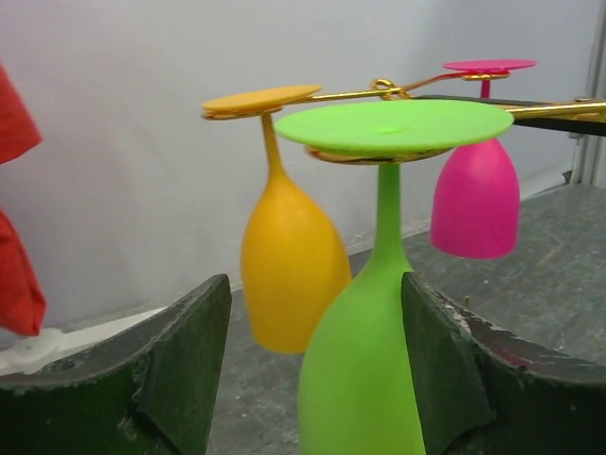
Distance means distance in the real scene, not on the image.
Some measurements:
How far is point (324, 389) away from point (65, 168)? A rough figure will do. -> 17 inches
How far away does point (65, 168) sit from the point where this was shot? A rough figure will do. -> 19 inches
Are the camera and point (142, 441) separated by more than 7 inches? Reply YES or NO. -> NO
Let me know the depth of point (324, 389). A rough figure will do. -> 6 inches
What distance is point (485, 294) from the camera at? A rough figure will do. -> 20 inches
Along the viewing direction, how far away is point (449, 296)? A rough figure will do. -> 20 inches
